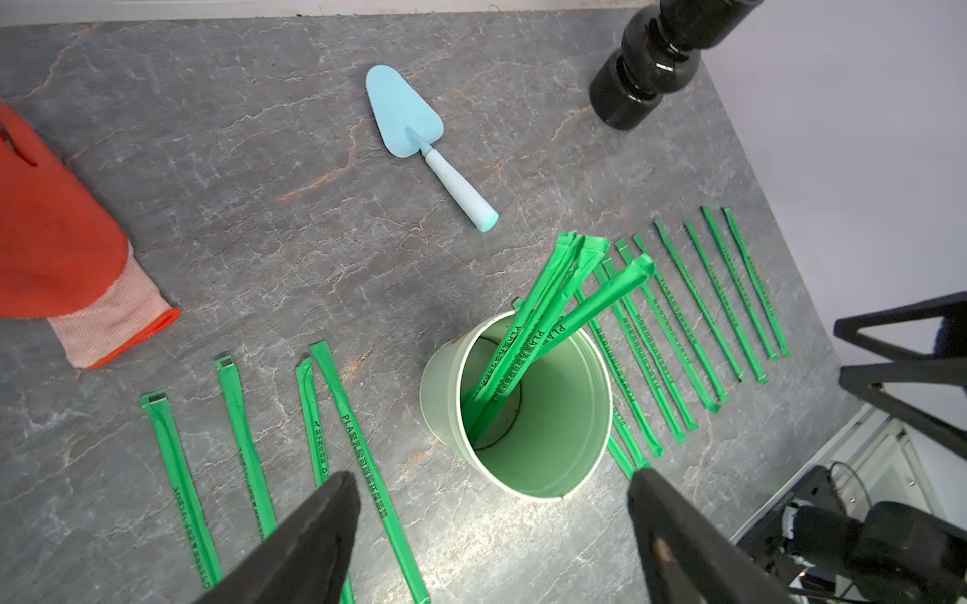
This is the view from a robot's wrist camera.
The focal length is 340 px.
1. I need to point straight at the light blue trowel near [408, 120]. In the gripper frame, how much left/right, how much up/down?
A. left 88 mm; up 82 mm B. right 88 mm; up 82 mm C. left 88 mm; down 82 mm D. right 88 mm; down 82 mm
A
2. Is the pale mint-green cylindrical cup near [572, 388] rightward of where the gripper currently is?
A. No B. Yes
B
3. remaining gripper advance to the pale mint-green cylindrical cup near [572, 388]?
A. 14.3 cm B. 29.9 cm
A
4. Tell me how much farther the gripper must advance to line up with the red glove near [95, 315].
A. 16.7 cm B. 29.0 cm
A
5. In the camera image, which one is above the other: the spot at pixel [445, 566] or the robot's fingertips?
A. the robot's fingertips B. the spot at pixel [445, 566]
A
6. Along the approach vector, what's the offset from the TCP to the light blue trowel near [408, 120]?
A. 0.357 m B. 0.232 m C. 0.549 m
A
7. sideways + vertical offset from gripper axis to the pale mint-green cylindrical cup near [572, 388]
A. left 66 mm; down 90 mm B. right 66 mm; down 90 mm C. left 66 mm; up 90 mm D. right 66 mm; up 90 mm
B
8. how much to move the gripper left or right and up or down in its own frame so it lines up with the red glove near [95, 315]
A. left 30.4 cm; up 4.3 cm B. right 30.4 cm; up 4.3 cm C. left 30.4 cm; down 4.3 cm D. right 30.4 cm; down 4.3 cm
C
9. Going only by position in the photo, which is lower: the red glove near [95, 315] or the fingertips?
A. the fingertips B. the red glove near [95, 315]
A
